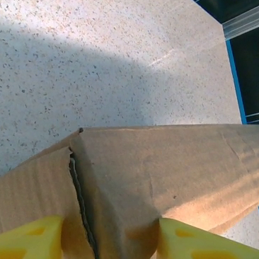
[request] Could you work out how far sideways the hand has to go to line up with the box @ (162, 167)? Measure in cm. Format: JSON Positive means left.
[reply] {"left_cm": -2}
